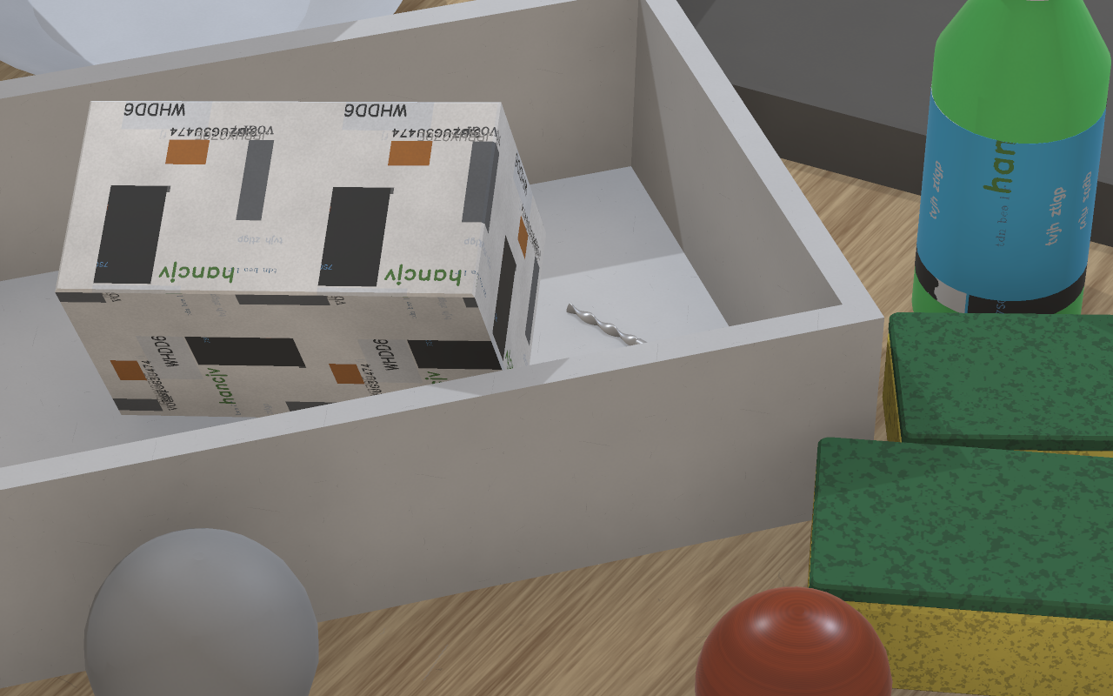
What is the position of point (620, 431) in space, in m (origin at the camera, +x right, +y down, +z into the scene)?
(0.019, 0.025, 1.357)

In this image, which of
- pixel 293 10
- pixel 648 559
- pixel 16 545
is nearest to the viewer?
pixel 16 545

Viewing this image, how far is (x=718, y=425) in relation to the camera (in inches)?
53.91

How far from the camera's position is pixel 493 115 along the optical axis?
1.358 metres

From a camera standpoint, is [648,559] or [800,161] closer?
[648,559]

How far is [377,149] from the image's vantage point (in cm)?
135.9

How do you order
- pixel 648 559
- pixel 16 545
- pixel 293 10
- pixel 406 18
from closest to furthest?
pixel 16 545 → pixel 648 559 → pixel 406 18 → pixel 293 10

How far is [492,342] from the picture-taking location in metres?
1.353

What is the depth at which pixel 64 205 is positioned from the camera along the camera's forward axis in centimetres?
147.8

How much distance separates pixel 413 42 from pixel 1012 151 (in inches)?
8.03

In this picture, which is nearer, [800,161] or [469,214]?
[469,214]

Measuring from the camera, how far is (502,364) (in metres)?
1.367

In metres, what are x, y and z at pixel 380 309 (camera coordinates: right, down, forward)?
(-0.052, -0.011, 1.342)

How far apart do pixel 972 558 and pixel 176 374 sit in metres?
0.253

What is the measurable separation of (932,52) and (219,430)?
39.5 cm

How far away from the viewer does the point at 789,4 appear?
1.629 meters

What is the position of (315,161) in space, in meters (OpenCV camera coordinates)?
(-0.072, -0.056, 1.361)

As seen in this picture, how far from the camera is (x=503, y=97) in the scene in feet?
4.960

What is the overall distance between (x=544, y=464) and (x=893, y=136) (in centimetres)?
23.9

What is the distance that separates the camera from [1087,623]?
132.2cm

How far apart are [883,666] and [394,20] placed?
1.029ft

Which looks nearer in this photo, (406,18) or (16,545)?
(16,545)

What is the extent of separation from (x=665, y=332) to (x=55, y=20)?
275mm
